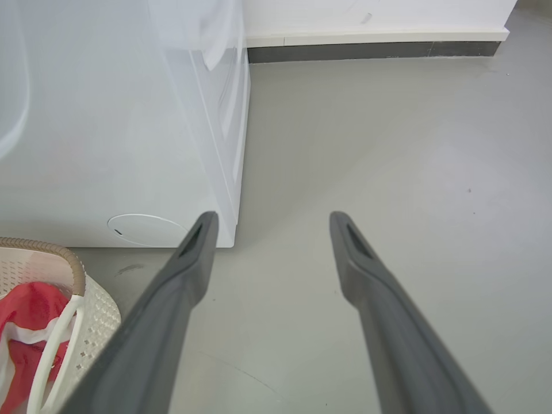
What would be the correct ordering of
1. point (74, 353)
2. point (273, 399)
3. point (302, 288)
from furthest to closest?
1. point (302, 288)
2. point (273, 399)
3. point (74, 353)

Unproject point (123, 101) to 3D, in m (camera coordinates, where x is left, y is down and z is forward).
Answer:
(0.120, -0.083, 0.216)

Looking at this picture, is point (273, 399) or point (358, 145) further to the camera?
point (358, 145)

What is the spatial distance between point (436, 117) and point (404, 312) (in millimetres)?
713

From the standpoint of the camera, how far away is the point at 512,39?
812 mm

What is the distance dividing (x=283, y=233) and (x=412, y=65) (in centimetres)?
62.0

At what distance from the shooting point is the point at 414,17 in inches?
27.32

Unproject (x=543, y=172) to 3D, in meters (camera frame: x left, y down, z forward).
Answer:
(-0.534, -0.068, 0.553)

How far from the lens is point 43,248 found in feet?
1.061

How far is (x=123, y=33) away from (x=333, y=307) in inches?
16.26

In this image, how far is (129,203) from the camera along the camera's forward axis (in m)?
0.341

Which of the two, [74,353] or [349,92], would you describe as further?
[349,92]

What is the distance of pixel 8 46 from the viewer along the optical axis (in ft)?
0.632

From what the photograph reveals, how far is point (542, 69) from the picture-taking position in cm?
73.2

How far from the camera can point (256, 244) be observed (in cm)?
49.3

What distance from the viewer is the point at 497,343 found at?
39.3 centimetres

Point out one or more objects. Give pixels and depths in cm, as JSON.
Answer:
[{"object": "dark skirting", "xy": [363, 51], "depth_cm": 76.7}]

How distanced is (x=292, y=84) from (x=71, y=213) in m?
0.595
